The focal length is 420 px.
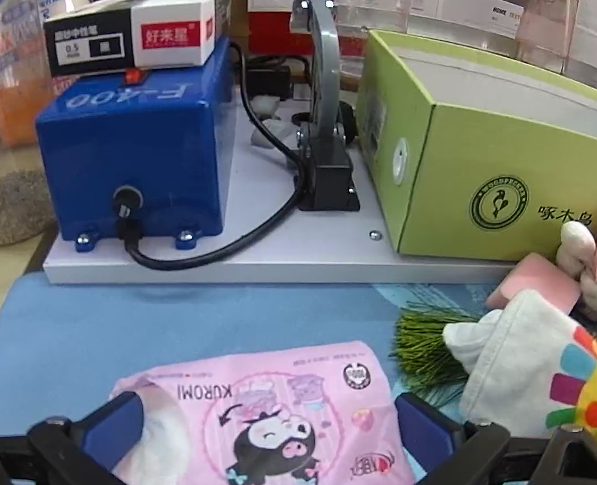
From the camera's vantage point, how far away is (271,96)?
1.300ft

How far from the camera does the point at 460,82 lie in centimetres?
31.3

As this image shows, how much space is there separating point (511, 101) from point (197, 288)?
0.300 meters

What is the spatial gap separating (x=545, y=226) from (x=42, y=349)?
28.4 cm

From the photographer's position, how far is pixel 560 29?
1.000 ft

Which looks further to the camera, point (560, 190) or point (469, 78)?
point (469, 78)

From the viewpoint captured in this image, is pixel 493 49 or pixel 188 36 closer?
pixel 188 36

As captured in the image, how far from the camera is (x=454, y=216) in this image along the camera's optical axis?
0.703 ft

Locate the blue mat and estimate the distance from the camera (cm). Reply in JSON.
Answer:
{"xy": [177, 316], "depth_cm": 20.5}

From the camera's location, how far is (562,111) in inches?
12.68

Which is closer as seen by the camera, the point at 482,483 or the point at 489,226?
the point at 482,483

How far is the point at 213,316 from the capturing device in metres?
0.207

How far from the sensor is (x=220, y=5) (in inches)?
10.62

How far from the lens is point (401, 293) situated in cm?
22.9

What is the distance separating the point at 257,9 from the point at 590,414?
1.365ft

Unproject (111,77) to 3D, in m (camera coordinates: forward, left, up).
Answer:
(0.219, 0.108, 0.101)

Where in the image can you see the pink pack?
[261, 424]

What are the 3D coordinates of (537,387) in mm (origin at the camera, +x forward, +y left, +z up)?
(145, -98, -55)

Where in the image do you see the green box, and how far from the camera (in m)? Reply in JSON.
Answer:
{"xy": [516, 163], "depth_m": 0.194}

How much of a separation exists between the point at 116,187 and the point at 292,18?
246 millimetres
